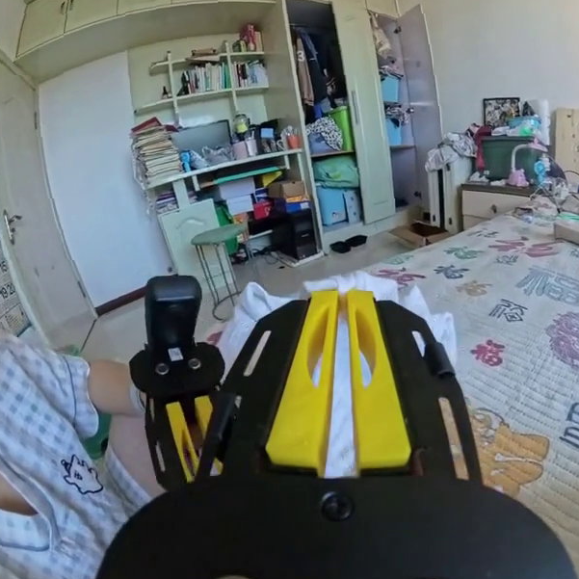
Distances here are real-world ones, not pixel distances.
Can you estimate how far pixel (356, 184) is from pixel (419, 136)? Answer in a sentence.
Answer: A straight line from pixel (419, 136) to pixel (356, 184) would be 106 cm long.
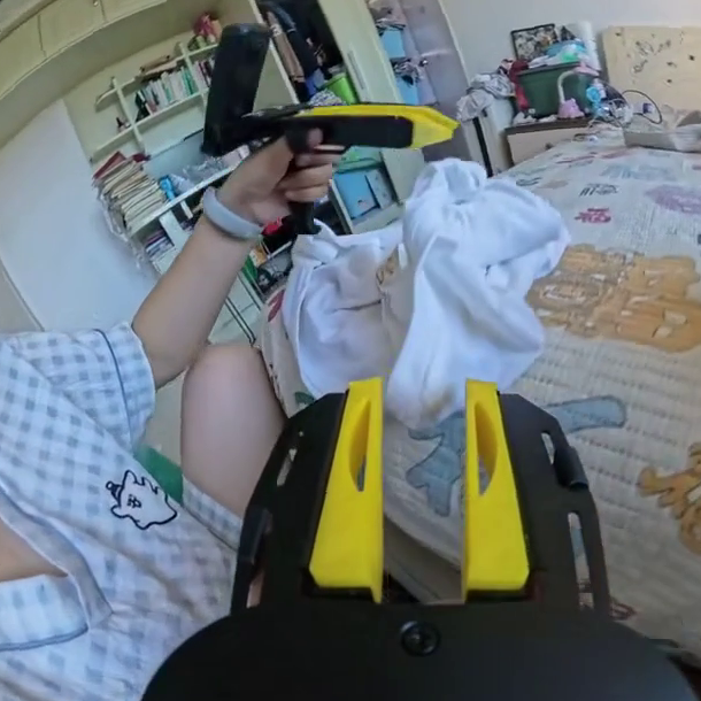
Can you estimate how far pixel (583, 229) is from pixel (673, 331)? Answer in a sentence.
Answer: A straight line from pixel (673, 331) to pixel (583, 229) would be 24 cm long.
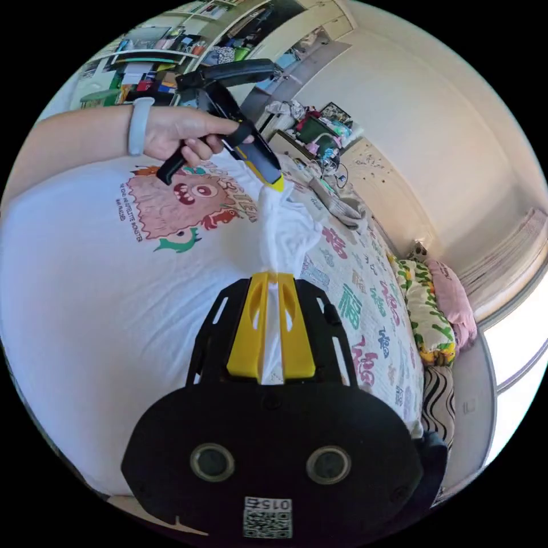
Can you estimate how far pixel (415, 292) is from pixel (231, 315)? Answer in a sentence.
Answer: A straight line from pixel (231, 315) to pixel (415, 292) would be 154 cm long.
